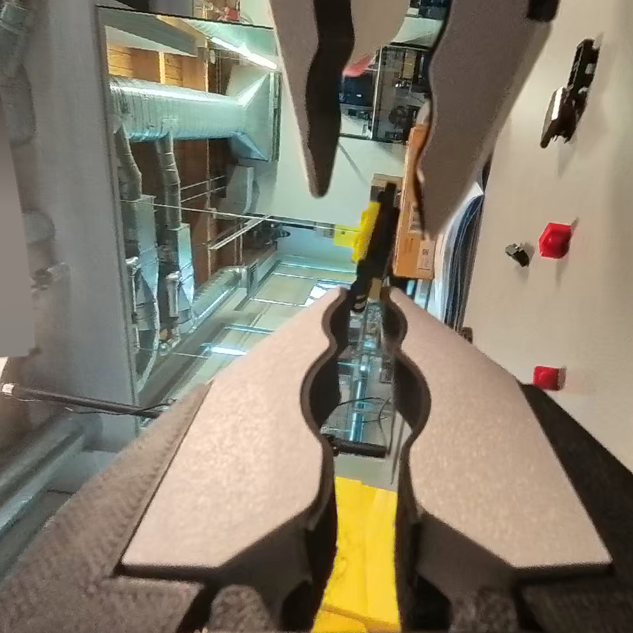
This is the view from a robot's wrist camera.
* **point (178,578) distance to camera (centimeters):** 6.4
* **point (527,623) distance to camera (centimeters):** 5.6
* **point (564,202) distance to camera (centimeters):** 17.7
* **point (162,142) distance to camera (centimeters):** 460.2
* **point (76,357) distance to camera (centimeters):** 355.7
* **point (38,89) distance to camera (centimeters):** 292.6
